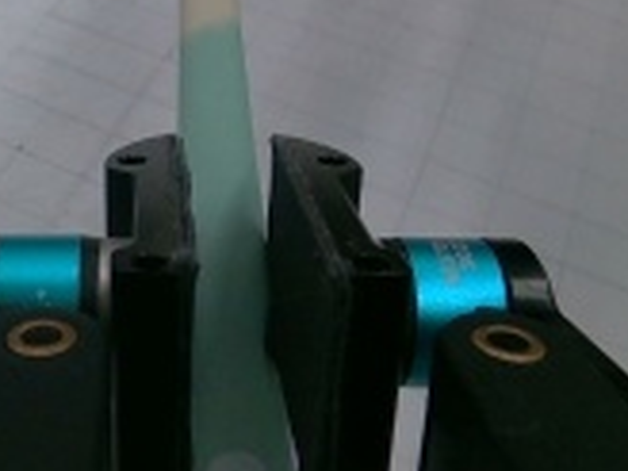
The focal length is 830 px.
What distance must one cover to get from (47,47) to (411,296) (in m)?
0.237

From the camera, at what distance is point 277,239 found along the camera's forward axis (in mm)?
90

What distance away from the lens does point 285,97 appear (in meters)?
0.286

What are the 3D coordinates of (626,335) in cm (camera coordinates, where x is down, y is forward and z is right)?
(2.7, 26.1, 8.6)

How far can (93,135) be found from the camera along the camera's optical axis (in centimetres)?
26.2

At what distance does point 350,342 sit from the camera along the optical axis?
7.6 centimetres

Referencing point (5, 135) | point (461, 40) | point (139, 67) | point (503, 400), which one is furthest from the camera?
point (461, 40)

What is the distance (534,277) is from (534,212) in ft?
0.677

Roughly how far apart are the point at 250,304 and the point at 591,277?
19.9cm

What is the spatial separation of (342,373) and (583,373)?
0.019 meters

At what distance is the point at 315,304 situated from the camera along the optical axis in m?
0.079

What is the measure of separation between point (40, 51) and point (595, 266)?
0.192 m

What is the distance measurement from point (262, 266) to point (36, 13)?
232mm

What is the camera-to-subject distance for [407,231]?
0.871ft

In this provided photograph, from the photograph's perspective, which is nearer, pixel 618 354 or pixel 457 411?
pixel 457 411

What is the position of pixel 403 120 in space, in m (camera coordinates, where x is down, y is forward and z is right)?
(-0.039, 0.291, 0.029)

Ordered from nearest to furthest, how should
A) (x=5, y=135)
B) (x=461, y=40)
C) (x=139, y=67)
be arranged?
1. (x=5, y=135)
2. (x=139, y=67)
3. (x=461, y=40)

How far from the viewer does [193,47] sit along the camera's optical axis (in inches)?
4.12

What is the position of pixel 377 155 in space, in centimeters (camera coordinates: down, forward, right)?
(-2.7, 28.0, 2.0)

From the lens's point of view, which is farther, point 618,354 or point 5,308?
point 618,354

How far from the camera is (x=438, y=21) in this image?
321 millimetres

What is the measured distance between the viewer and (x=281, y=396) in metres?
0.088

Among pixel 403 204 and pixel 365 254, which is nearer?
pixel 365 254
